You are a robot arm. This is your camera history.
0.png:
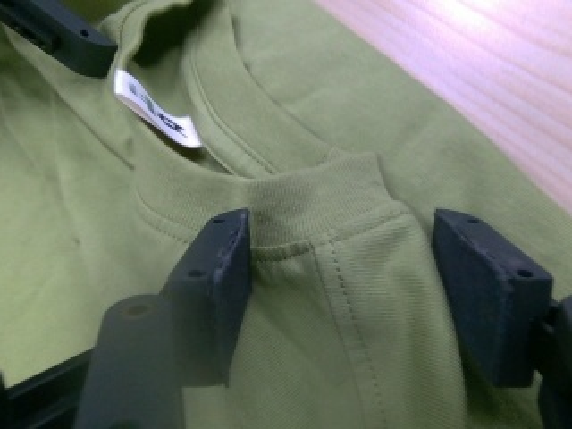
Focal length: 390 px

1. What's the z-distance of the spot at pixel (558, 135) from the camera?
12.9 cm
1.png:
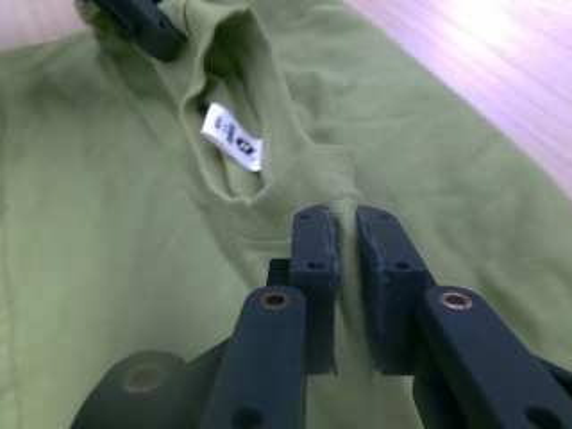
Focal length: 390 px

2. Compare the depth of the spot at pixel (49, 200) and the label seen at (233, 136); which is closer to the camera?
The label seen at (233, 136)
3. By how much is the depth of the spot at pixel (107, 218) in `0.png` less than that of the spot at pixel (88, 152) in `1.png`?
7.8 cm
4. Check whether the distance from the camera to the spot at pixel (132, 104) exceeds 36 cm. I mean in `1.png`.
No
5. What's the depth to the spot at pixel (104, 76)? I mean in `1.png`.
26.1 cm
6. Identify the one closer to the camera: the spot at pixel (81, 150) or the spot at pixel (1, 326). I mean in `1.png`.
The spot at pixel (1, 326)
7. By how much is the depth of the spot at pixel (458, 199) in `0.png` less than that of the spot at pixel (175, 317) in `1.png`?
6.2 cm
